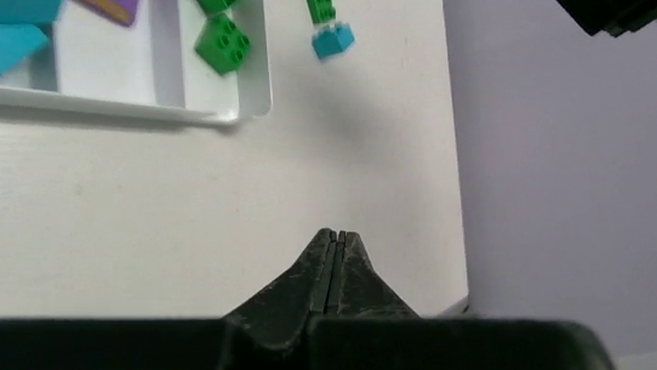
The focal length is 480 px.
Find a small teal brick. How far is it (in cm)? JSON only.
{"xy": [333, 40], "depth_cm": 49.0}
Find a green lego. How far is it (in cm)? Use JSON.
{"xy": [223, 44], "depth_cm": 36.6}
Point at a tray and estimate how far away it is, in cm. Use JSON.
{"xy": [142, 70], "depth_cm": 32.3}
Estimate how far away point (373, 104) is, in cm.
60.4
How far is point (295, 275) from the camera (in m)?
0.103
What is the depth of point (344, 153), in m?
0.537
